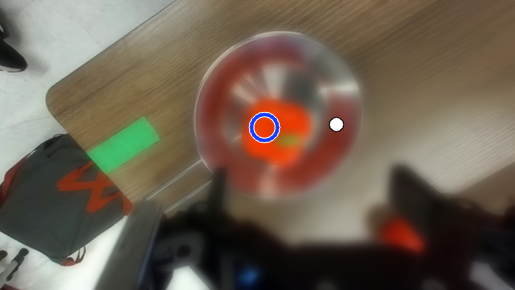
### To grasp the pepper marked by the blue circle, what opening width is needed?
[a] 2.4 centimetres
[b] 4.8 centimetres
[b] 4.8 centimetres

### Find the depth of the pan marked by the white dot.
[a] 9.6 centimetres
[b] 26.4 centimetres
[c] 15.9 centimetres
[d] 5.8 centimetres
[b] 26.4 centimetres

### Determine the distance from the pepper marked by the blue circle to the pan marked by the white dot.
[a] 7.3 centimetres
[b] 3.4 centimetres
[a] 7.3 centimetres

